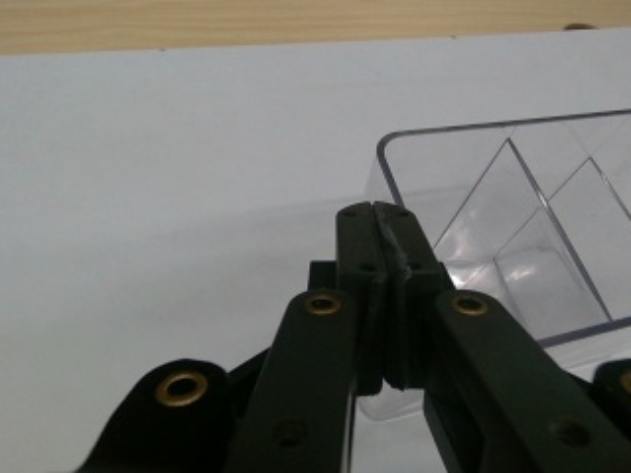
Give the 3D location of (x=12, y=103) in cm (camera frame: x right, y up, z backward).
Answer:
(-16.2, 7.2, -24.0)

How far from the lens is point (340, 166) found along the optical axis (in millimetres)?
235

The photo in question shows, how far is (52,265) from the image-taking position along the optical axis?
196mm

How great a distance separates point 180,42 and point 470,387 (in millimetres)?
311

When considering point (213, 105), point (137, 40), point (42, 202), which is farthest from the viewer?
point (137, 40)

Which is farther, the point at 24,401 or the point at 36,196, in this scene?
the point at 36,196

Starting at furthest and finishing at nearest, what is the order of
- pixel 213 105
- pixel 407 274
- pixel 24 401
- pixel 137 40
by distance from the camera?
pixel 137 40 → pixel 213 105 → pixel 24 401 → pixel 407 274

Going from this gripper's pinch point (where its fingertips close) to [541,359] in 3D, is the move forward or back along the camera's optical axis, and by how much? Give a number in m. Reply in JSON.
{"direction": "back", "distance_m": 0.052}

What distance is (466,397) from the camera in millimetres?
62

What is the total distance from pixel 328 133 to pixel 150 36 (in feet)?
0.512

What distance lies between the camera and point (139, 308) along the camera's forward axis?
18.8cm

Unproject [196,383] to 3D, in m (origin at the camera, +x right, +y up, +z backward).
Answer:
(-0.017, -0.021, -0.063)

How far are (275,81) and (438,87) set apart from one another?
0.105 metres

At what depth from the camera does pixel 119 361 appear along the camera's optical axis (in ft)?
0.580

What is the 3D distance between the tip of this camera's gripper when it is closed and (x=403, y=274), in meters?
0.028

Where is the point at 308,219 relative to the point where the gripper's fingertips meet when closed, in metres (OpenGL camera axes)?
(-0.020, 0.016, -0.104)

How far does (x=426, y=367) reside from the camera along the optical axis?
8.2cm

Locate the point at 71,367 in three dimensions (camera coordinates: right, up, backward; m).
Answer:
(-0.096, -0.052, -0.175)

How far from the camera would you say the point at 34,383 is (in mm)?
171

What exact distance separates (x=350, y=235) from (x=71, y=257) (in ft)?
0.502

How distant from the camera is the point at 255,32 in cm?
31.5

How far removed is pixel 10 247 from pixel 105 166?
0.183 feet

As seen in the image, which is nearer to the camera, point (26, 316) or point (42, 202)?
point (26, 316)

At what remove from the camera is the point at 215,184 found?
22.3cm

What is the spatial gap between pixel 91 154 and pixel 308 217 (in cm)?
11.7

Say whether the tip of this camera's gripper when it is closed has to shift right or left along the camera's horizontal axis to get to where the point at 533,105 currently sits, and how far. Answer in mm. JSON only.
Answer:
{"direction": "right", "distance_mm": 127}

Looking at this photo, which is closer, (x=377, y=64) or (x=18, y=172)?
(x=18, y=172)
